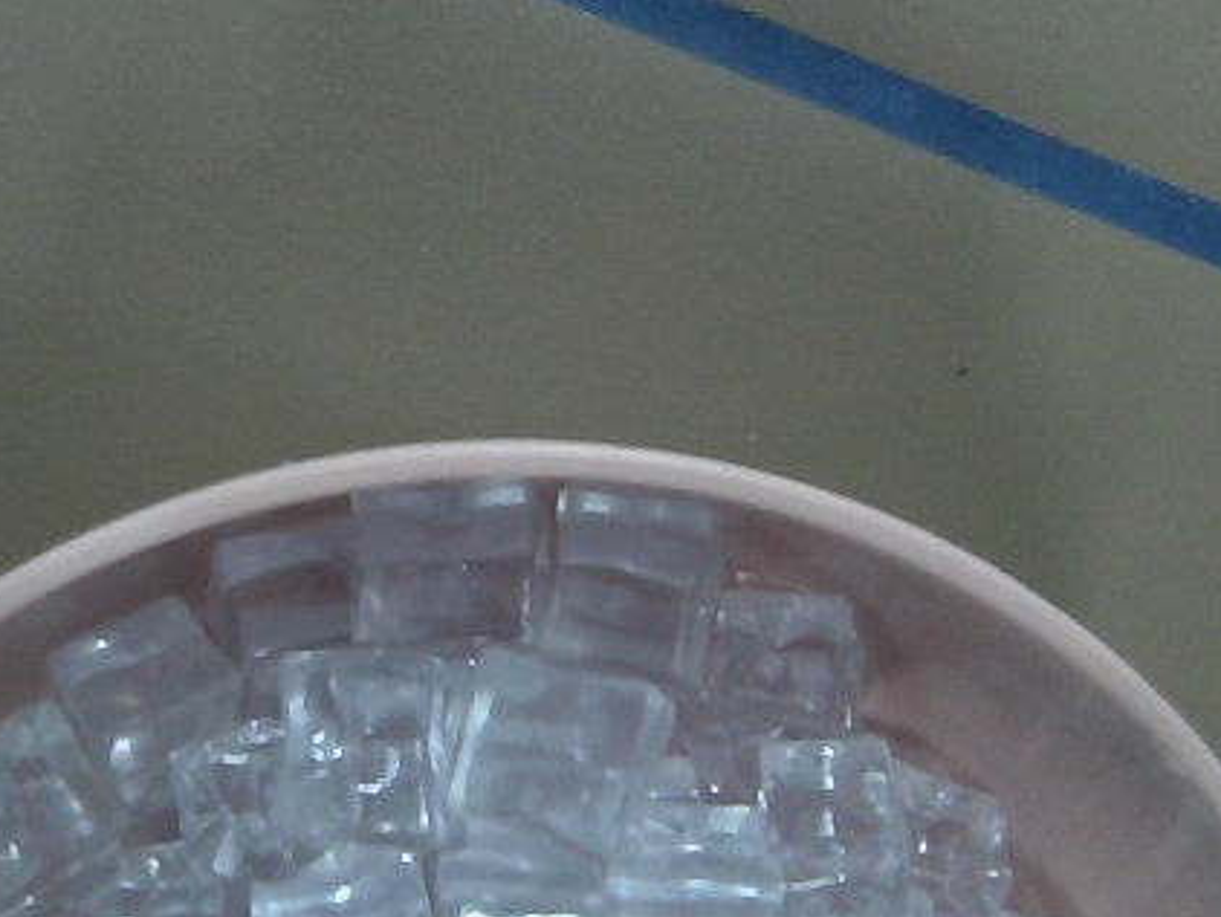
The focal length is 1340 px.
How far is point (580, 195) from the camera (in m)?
0.227
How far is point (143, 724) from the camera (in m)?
0.191
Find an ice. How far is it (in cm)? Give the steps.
Position in the image: (452, 553)
Edges: (360, 564), (542, 564)
Size in the image = 542 - 360 = 182 px
Real size ~ 2.5 cm
Depth = focal length * real size / size in the image = 1340 * 2.5 / 182 = 18.4 cm
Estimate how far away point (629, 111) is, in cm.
22.6
